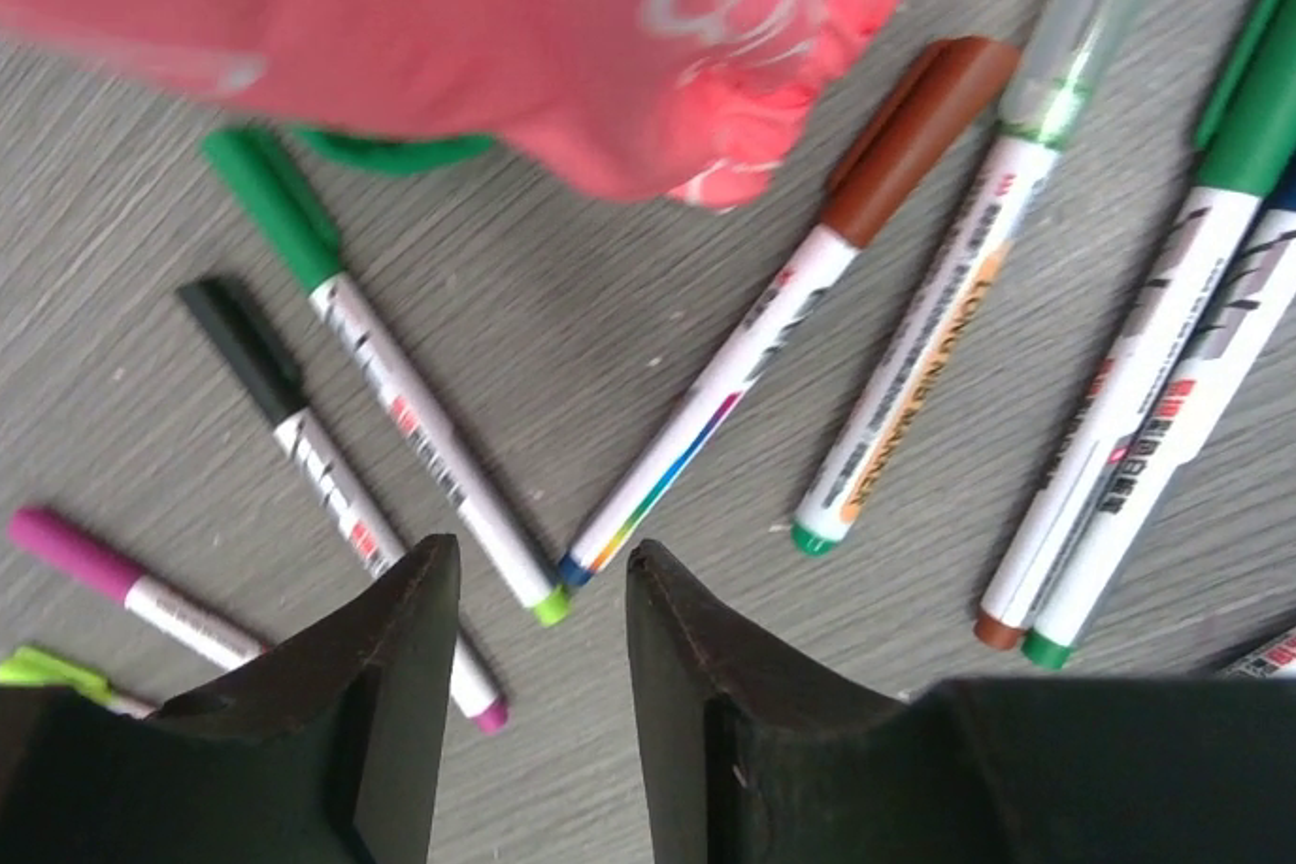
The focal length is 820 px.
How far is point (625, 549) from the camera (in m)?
0.20
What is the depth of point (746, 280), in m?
0.18
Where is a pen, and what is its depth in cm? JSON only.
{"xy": [961, 268], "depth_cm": 15.7}
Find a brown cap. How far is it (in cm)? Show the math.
Position in the image: (955, 80)
Opposite edges: (882, 104), (940, 153)
Size in pixels = √((940 − 882)² + (153 − 104)²) = 76 px
True size ≈ 1.5 cm
Depth = focal length × true size ÷ size in pixels = 820 × 1.5 ÷ 76 = 16.2 cm
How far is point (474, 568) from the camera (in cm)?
21.7
